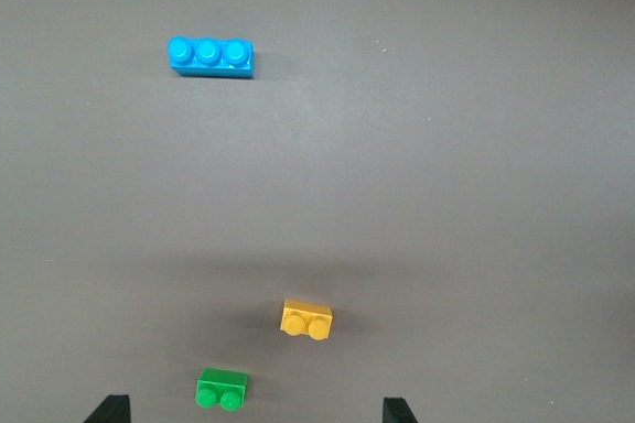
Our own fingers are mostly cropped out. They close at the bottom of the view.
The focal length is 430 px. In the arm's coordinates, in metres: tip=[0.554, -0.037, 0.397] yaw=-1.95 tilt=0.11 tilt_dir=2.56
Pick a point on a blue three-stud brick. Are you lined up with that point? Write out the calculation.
Blue three-stud brick: pixel (207, 57)
Spot straight below the gripper: (284, 232)
Offset right in the picture ≈ -0.082 m
Offset up in the picture ≈ 0.208 m
Picture right, in the arm's axes = (cos(yaw), sin(yaw)) = (cos(-1.95), sin(-1.95)) = (-0.370, -0.929)
Picture up, in the arm's axes = (-sin(yaw), cos(yaw)) = (0.929, -0.370)
Move = offset right × picture right + offset up × picture up = -0.082 × (-0.370, -0.929) + 0.208 × (0.929, -0.370) = (0.224, -0.001) m
Target = tip + move = (0.554, -0.037) + (0.224, -0.001) = (0.778, -0.038) m
Length of the move = √(0.224² + (-0.001)²) = 0.224 m
Lined up (within 0.02 m)? 0.224 ≥ 0.02, so no
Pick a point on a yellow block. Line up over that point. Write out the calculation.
Yellow block: pixel (302, 317)
Spot straight below the gripper: (284, 232)
Offset right in the picture ≈ 0.022 m
Offset up in the picture ≈ -0.102 m
Picture right, in the arm's axes = (cos(yaw), sin(yaw)) = (cos(-1.95), sin(-1.95)) = (-0.370, -0.929)
Picture up, in the arm's axes = (-sin(yaw), cos(yaw)) = (0.929, -0.370)
Move = offset right × picture right + offset up × picture up = 0.022 × (-0.370, -0.929) + (-0.102) × (0.929, -0.370) = (-0.103, 0.017) m
Target = tip + move = (0.554, -0.037) + (-0.103, 0.017) = (0.451, -0.020) m
Length of the move = √((-0.103)² + 0.017²) = 0.104 m
Lined up before the move (within 0.02 m)? 0.104 ≥ 0.02, so no
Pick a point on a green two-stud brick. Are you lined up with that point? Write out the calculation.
Green two-stud brick: pixel (222, 388)
Spot straight below the gripper: (284, 232)
Offset right in the picture ≈ -0.083 m
Offset up in the picture ≈ -0.197 m
Picture right, in the arm's axes = (cos(yaw), sin(yaw)) = (cos(-1.95), sin(-1.95)) = (-0.370, -0.929)
Picture up, in the arm's axes = (-sin(yaw), cos(yaw)) = (0.929, -0.370)
Move = offset right × picture right + offset up × picture up = -0.083 × (-0.370, -0.929) + (-0.197) × (0.929, -0.370) = (-0.152, 0.150) m
Target = tip + move = (0.554, -0.037) + (-0.152, 0.150) = (0.402, 0.113) m
Length of the move = √((-0.152)² + 0.150²) = 0.214 m
Lined up (within 0.02 m)? 0.214 ≥ 0.02, so no
